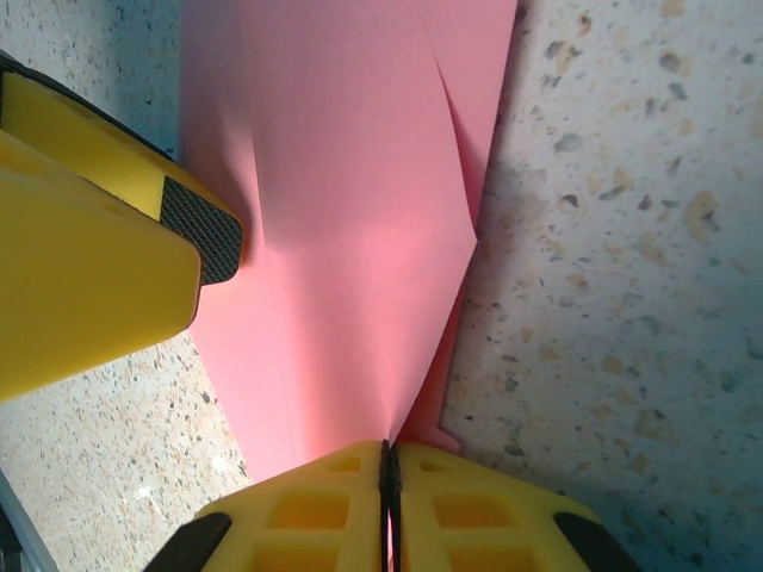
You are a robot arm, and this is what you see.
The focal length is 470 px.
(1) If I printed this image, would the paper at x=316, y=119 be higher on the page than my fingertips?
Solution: yes
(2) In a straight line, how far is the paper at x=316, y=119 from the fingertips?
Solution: 2.8 inches
